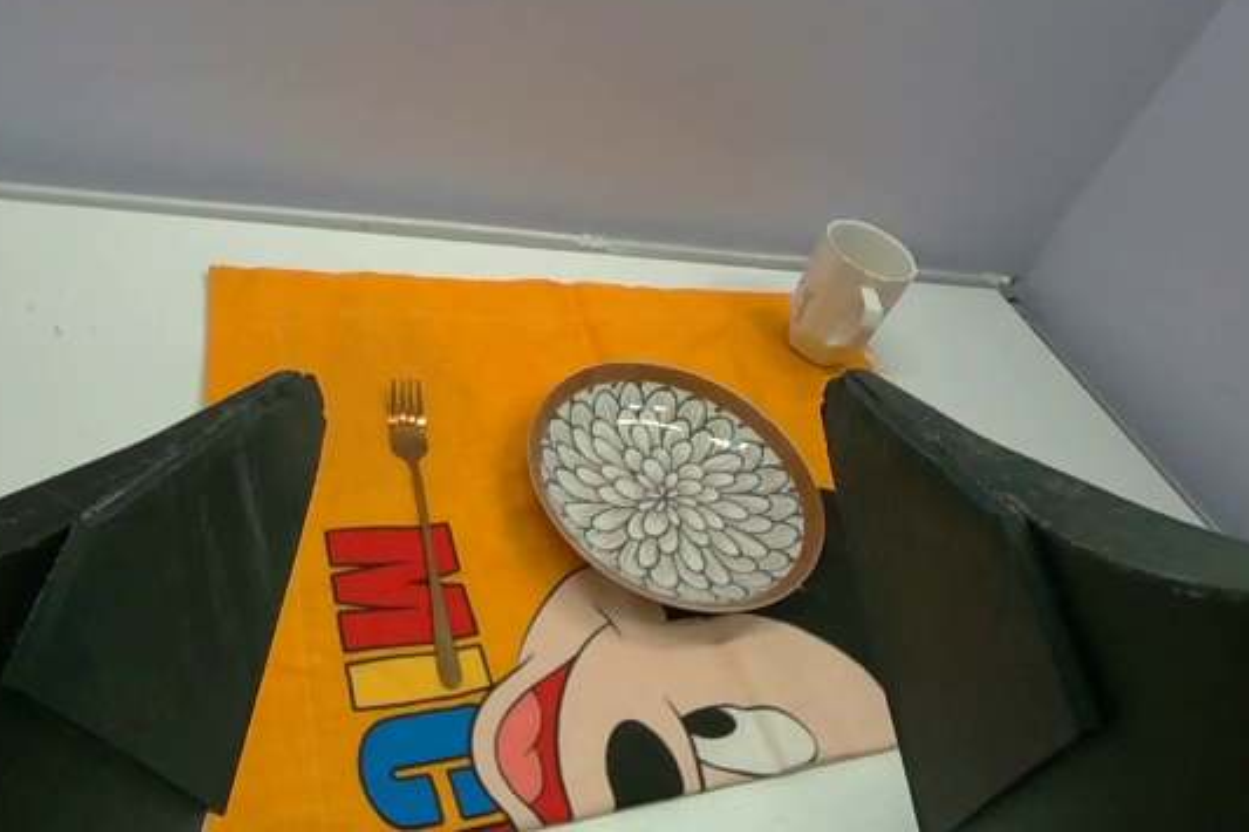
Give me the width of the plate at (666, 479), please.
202 millimetres
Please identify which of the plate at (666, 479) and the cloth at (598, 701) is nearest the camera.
The cloth
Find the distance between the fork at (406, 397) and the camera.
620 millimetres
